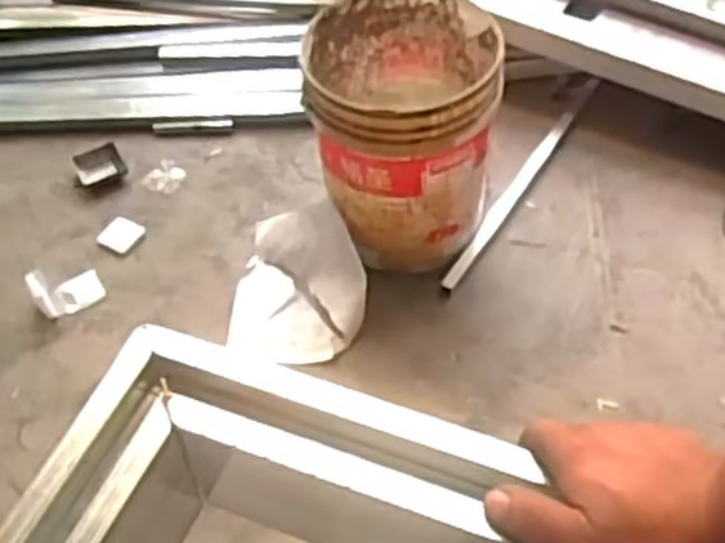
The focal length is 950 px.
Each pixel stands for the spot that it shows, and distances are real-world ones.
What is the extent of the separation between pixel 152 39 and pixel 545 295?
1.05 meters

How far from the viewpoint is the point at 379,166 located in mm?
1435

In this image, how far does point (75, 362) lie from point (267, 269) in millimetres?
361

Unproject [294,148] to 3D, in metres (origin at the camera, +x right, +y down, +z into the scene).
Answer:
(-0.134, -0.241, 1.869)

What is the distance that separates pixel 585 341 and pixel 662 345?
120 millimetres

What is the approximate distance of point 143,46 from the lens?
2.07 m

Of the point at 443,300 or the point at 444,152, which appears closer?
the point at 444,152

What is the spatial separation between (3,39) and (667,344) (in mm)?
1546

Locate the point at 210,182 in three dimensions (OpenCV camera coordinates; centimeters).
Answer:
(-29.4, -17.3, 184.4)

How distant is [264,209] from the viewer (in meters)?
1.80

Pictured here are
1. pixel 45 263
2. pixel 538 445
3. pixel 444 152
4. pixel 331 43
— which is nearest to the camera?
pixel 538 445

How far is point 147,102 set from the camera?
2.02 m

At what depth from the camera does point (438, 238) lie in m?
1.58

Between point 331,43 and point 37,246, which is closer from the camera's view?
point 331,43

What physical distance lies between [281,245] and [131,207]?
1.166 ft

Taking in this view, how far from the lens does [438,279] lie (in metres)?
1.63

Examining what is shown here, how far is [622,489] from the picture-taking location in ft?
1.51

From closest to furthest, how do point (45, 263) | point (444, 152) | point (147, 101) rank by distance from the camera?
point (444, 152), point (45, 263), point (147, 101)

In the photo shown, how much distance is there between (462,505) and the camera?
0.51 m

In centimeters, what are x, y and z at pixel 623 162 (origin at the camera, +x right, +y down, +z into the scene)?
(48.9, -20.4, 177.9)

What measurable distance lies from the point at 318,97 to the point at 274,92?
619mm

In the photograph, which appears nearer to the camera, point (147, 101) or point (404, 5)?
point (404, 5)

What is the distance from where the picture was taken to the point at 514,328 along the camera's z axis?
157.1 centimetres
